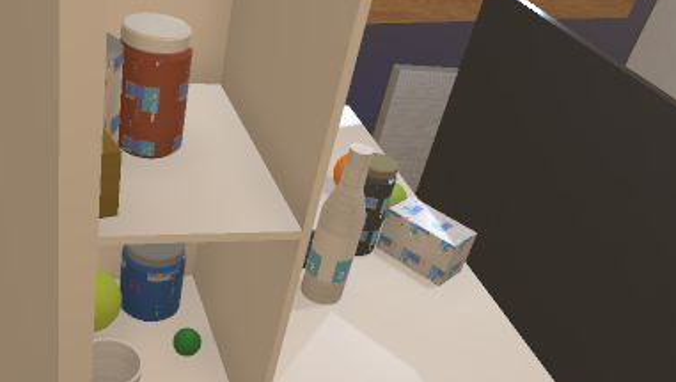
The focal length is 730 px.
From the camera's viewpoint, the closer of the surface at <361, 219> and the surface at <371, 247> is the surface at <361, 219>.
When the jar at <151, 279> and the surface at <417, 214> are compared by camera distance, the farther is the surface at <417, 214>.
Along the camera's viewing axis, the surface at <64, 22> is 20 cm out.
The surface at <410, 249> lies at roughly 115 cm from the camera.
From where the picture was taken, the bottle at <338, 231> is about 97 cm away.
